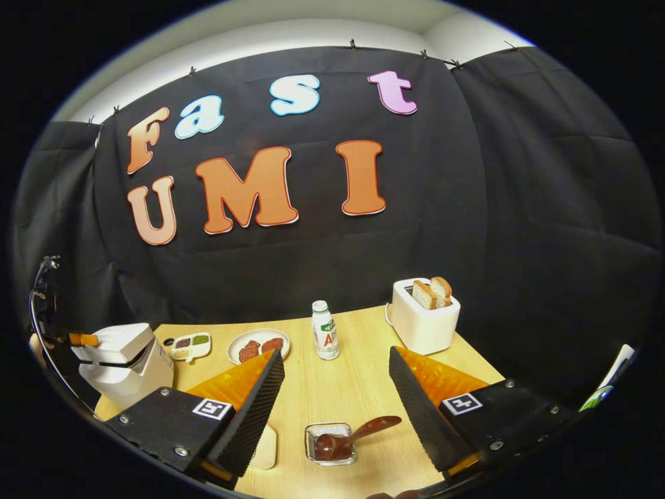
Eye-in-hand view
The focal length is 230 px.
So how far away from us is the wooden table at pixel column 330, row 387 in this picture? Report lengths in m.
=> 0.415
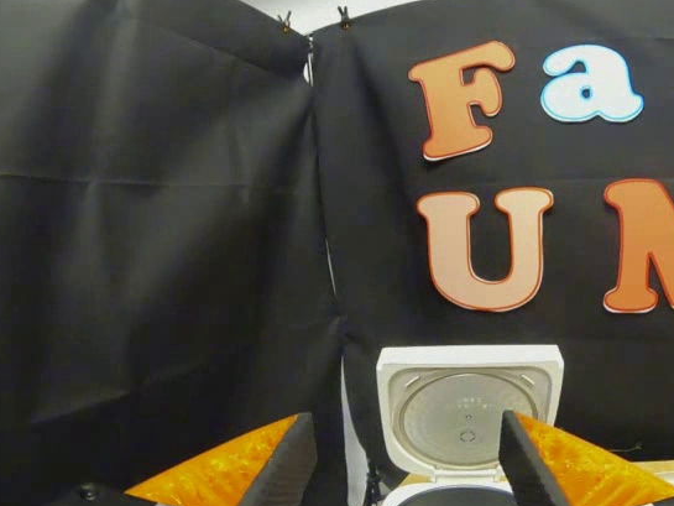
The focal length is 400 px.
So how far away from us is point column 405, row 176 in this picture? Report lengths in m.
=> 1.018
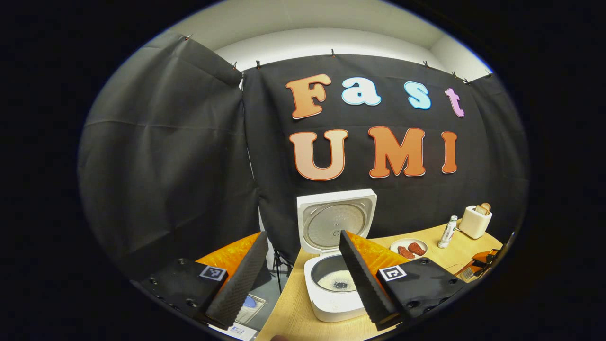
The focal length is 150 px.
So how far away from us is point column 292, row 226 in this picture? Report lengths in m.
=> 1.005
